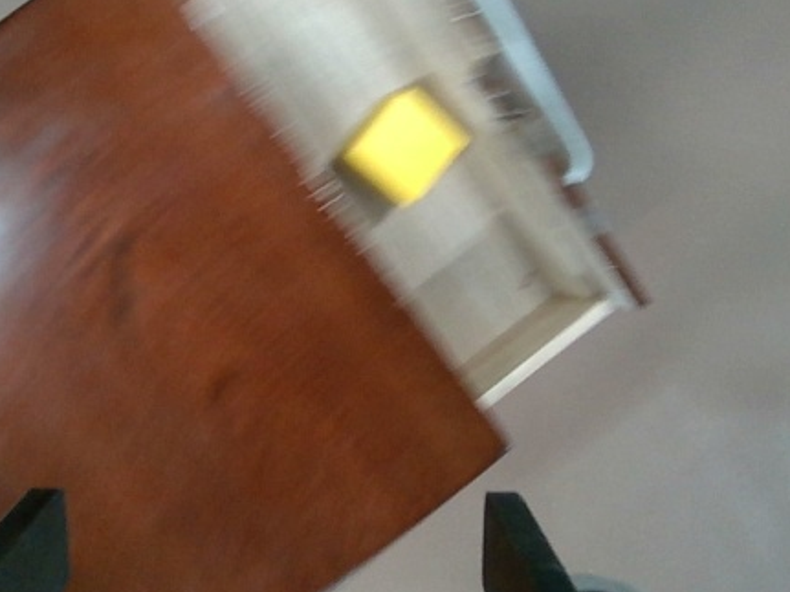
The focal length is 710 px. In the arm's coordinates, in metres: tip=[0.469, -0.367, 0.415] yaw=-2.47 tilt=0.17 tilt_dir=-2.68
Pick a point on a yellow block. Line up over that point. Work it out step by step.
Yellow block: at (409, 142)
Spot straight below the gripper: (234, 334)
Error right in the picture ≈ 0.110 m
Error up in the picture ≈ 0.099 m
Picture right, in the arm's axes = (cos(yaw), sin(yaw)) = (cos(-2.47), sin(-2.47)) = (-0.783, -0.622)
Picture up, in the arm's axes = (-sin(yaw), cos(yaw)) = (0.622, -0.783)
Move = error right × picture right + error up × picture up = 0.110 × (-0.783, -0.622) + 0.099 × (0.622, -0.783) = (-0.025, -0.146) m
Target = tip + move = (0.469, -0.367) + (-0.025, -0.146) = (0.444, -0.513) m
Length of the move = √((-0.025)² + (-0.146)²) = 0.148 m
Lined up already (within 0.02 m)? 0.148 ≥ 0.02, so no
